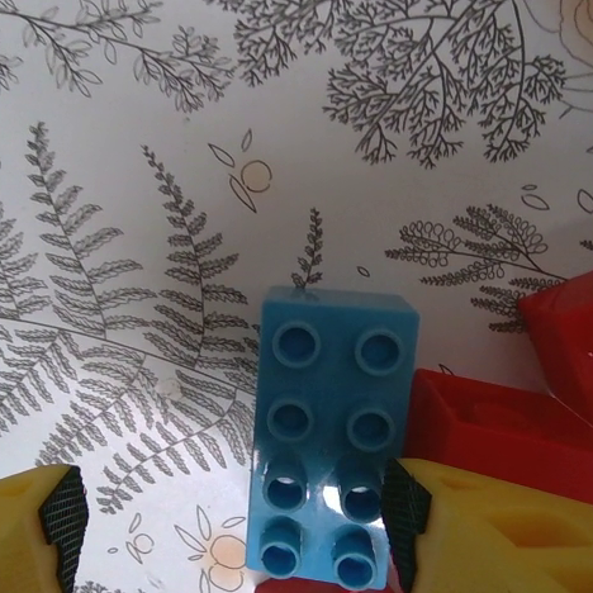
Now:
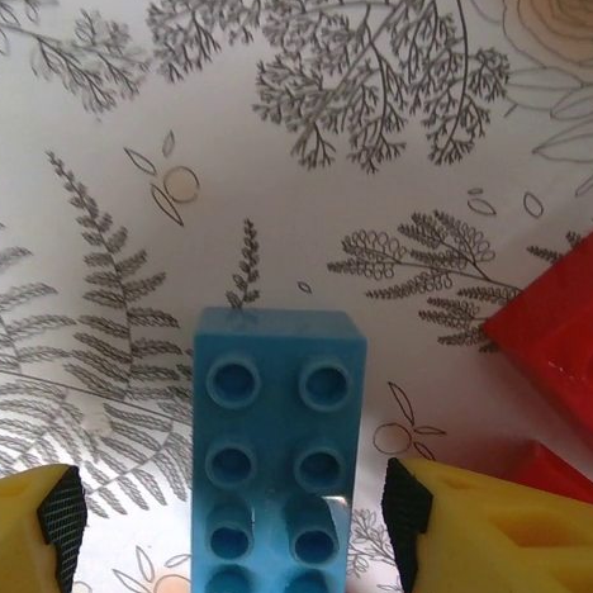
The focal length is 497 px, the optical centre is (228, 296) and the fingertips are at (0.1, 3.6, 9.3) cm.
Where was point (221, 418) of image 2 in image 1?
[284, 378]
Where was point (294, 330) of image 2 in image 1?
[352, 304]
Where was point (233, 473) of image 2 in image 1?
[292, 429]
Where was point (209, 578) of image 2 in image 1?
[264, 529]
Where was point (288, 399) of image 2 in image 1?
[344, 364]
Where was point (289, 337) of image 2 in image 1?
[348, 308]
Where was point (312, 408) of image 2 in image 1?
[366, 372]
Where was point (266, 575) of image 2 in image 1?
[316, 531]
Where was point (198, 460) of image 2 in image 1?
[260, 415]
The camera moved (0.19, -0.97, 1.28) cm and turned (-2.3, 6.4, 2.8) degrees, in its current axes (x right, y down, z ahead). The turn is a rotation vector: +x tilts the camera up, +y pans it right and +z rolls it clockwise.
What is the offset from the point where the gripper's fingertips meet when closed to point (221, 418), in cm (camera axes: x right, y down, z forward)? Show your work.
Same point in image 1: (284, 378)
Lens distortion: small
Corrected for the turn = (284, 378) rotated by (2.3, -6.4, -2.8) degrees = (232, 356)
Parallax in y = 356 − 418 = -62 px
Pixels from centre = 356 − 296 = 60 px
Depth = (focal length × move down − pixels from centre × move ahead) ÷ parallax = (497 × (-0.97) − 60 × 1.28) ÷ (-62) = (-482.09 − 76.8) ÷ (-62) = -558.89 ÷ (-62) = 9.0 cm
Right of the camera = (x − centre x) × depth ÷ focal length = (221 − 228) × 9.0 ÷ 497 = -0.1 cm
Down from the camera = (y − centre y) × depth ÷ focal length = (418 − 296) × 9.0 ÷ 497 = 2.2 cm
From the fingertips = (right, down, depth) − fingertips = (-0.1, 2.2, 9.0) − (0.1, 3.6, 9.3) = (-0.2, -1.4, -0.3) cm
Between the fingers? maybe
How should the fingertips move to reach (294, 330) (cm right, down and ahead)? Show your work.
Same point in image 1: (352, 304)
Lens distortion: small
Corrected for the turn = (352, 304) rotated by (2.3, -6.4, -2.8) degrees = (294, 279)
Parallax in y = 279 − 330 = -51 px
Pixels from centre = 279 − 296 = -17 px
Depth = (focal length × move down − pixels from centre × move ahead) ÷ parallax = (497 × (-0.97) − (-17) × 1.28) ÷ (-51) = (-482.09 − (-21.76)) ÷ (-51) = -460.33 ÷ (-51) = 9.0 cm
Right of the camera = (x − centre x) × depth ÷ focal length = (294 − 228) × 9.0 ÷ 497 = 1.2 cm
Down from the camera = (y − centre y) × depth ÷ focal length = (330 − 296) × 9.0 ÷ 497 = 0.6 cm
From the fingertips = (right, down, depth) − fingertips = (1.2, 0.6, 9.0) − (0.1, 3.6, 9.3) = (1.1, -3.0, -0.3) cm
Between the fingers? no
